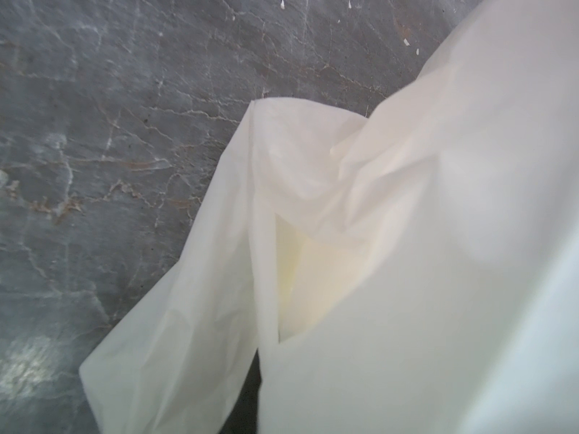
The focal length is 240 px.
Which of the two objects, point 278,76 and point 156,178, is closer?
point 156,178

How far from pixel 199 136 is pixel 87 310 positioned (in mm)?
77

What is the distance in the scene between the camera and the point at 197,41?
0.107 meters

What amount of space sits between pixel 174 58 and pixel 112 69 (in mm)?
25

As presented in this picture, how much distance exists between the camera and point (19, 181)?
79 millimetres

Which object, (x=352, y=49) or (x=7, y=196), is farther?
(x=352, y=49)

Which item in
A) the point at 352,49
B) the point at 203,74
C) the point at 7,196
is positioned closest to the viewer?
the point at 7,196

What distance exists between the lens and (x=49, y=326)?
8.3cm

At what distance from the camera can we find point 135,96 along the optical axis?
95 millimetres

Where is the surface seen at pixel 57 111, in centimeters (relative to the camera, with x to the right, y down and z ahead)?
(-8.3, -3.5, 8.3)

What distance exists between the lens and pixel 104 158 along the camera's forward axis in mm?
90

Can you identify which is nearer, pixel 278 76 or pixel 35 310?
pixel 35 310

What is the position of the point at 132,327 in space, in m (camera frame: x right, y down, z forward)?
(-0.061, 0.040, 0.095)

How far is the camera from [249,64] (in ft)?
0.392

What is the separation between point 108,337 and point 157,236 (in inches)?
1.53

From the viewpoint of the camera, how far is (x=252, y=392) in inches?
2.83

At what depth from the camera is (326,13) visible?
14.4 cm

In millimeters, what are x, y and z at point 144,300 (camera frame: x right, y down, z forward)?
(-58, 31, 98)

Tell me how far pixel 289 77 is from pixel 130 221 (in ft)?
0.339

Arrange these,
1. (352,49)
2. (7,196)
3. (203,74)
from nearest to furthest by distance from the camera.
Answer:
1. (7,196)
2. (203,74)
3. (352,49)

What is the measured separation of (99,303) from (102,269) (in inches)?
0.45

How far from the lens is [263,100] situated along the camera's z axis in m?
0.123
